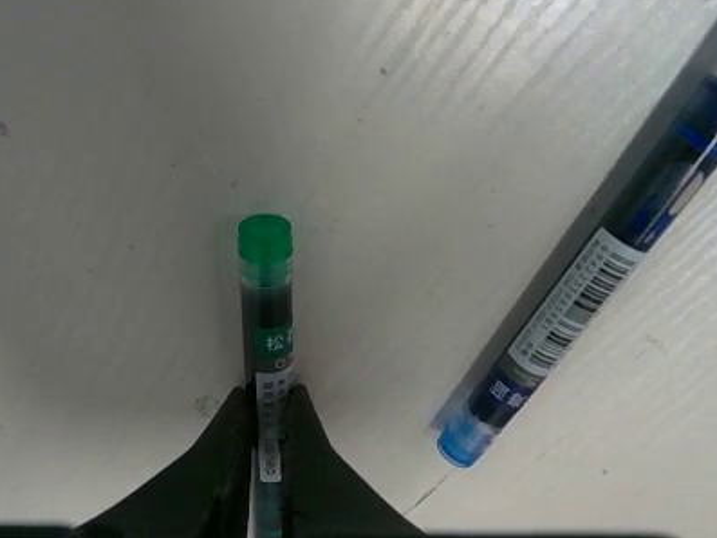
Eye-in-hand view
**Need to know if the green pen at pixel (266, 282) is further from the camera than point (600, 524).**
no

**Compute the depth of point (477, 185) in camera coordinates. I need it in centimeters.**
That's 12.3 centimeters.

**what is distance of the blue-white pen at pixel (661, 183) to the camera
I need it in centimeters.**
Roughly 11.7 centimeters from the viewpoint.

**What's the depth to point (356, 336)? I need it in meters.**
Estimated at 0.138 meters.

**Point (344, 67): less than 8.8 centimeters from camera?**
no

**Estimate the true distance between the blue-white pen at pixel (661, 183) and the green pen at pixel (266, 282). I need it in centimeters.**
Best guess: 6.6 centimeters.

